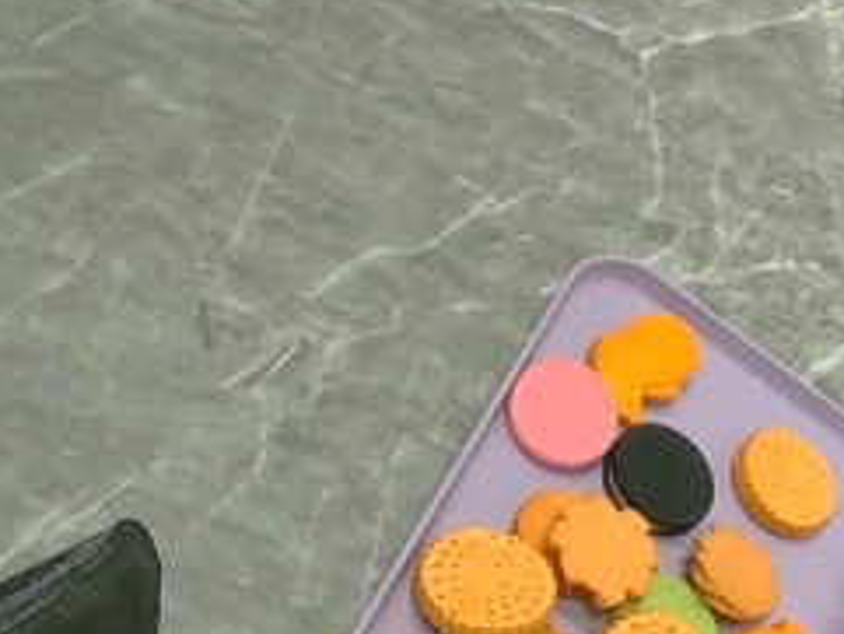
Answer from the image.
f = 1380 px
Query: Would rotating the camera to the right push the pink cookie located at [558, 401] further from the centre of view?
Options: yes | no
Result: no
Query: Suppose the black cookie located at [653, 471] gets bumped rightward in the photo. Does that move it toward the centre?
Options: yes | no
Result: no
